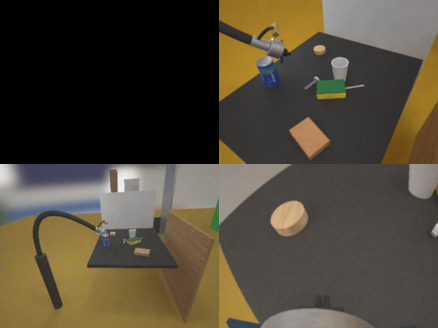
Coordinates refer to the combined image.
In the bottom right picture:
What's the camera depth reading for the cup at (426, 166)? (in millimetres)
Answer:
Somewhere near 181 millimeters.
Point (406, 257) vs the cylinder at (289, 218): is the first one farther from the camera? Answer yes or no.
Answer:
No.
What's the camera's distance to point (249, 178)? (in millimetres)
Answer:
Roughly 403 millimeters from the viewpoint.
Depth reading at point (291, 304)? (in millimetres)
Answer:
Depth: 197 millimeters.
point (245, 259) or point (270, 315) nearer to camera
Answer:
It looks like point (270, 315) is nearer.
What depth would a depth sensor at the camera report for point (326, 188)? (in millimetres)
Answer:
It's 301 millimeters away.
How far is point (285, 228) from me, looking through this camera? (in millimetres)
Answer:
241 millimeters, roughly.
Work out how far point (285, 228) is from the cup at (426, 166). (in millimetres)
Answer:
Around 240 millimeters, point to point.
